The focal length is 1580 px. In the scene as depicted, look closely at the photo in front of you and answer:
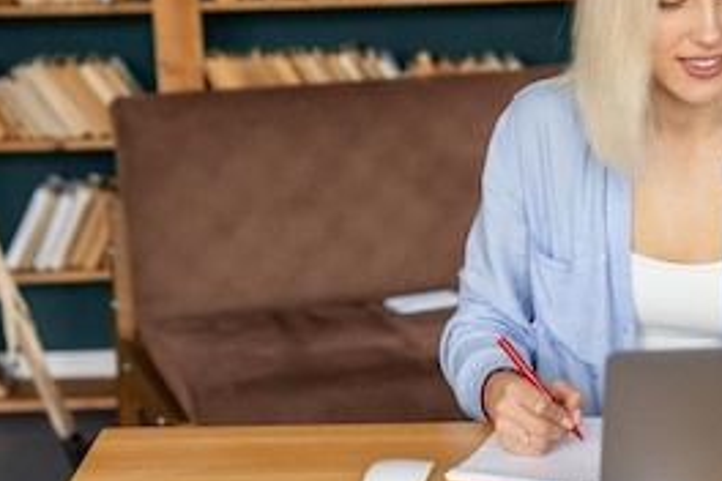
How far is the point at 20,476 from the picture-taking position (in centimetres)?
375

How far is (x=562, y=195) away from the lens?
6.31 feet

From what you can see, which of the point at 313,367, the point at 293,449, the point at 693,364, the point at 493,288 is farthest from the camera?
the point at 313,367

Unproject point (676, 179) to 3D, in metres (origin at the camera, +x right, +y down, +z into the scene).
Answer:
(0.39, -0.08, 1.92)

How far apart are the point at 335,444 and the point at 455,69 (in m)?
2.61

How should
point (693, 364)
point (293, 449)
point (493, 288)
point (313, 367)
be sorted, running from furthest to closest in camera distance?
point (313, 367) > point (493, 288) > point (293, 449) > point (693, 364)

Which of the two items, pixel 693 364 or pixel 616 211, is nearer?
pixel 693 364

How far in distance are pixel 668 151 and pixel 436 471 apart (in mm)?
586

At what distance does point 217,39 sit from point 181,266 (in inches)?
46.0

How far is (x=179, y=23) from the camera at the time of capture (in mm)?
3975

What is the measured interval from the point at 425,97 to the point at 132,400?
91cm

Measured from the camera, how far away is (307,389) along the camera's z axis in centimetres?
296

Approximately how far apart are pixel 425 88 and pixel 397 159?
0.18m

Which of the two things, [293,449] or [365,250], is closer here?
[293,449]

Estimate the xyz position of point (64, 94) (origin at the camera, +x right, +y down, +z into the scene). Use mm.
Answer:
(-751, -373, 4080)

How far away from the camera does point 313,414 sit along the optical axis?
295cm

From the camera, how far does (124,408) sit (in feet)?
11.2

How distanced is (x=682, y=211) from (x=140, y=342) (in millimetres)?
1658

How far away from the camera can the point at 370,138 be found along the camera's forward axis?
11.3 ft

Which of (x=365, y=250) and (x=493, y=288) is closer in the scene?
(x=493, y=288)

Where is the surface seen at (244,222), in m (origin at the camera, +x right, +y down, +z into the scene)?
(-0.24, -0.04, 3.37)

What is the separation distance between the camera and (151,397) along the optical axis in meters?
3.12

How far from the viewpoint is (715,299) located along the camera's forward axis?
1882 mm
